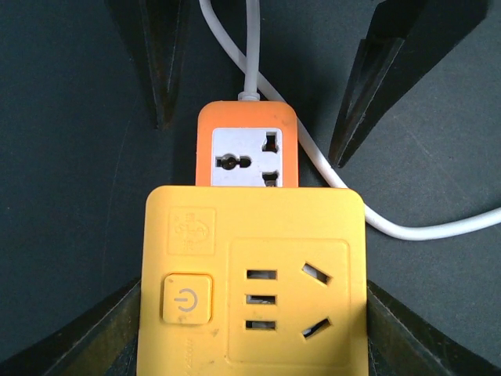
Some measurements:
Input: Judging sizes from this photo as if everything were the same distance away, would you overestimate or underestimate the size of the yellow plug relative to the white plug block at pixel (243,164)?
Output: overestimate
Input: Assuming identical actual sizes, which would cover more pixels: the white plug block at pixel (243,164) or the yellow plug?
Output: the yellow plug
